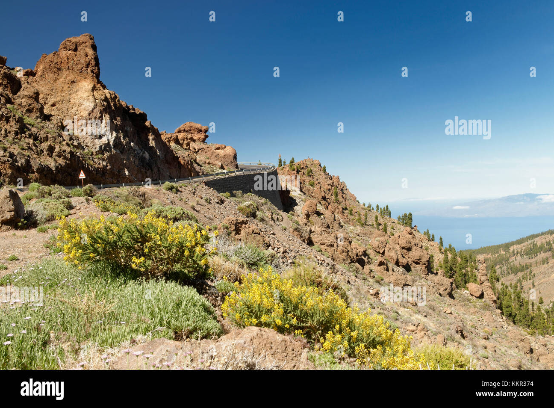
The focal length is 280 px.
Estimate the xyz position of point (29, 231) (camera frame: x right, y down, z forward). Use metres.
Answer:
(-8.99, 1.00, 10.22)

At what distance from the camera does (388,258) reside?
3003 cm

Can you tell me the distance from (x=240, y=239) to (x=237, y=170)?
32527 millimetres

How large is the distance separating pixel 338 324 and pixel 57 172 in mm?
23659

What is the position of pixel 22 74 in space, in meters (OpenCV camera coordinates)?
(-23.60, -12.00, 26.06)

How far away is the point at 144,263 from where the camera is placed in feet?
18.6

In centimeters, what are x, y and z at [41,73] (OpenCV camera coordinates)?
(-2198, -1213, 2625)

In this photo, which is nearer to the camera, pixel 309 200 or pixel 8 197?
pixel 8 197

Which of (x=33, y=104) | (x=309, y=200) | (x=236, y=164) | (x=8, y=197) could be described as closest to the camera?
(x=8, y=197)

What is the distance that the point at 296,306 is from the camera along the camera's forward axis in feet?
16.7

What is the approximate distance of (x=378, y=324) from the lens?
5110 mm

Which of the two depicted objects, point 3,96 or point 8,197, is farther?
point 3,96

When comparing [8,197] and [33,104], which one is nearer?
[8,197]

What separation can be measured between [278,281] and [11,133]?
23.9 meters

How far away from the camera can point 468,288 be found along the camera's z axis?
38220 mm

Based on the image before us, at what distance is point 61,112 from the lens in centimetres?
2487

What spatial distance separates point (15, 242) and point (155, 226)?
6430mm

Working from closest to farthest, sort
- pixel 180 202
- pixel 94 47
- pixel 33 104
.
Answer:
pixel 180 202
pixel 33 104
pixel 94 47

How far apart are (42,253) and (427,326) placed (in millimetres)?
17482

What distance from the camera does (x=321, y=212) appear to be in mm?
39937

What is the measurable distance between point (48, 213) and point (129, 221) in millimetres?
8182

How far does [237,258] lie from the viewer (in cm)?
987

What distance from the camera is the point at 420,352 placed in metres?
6.24
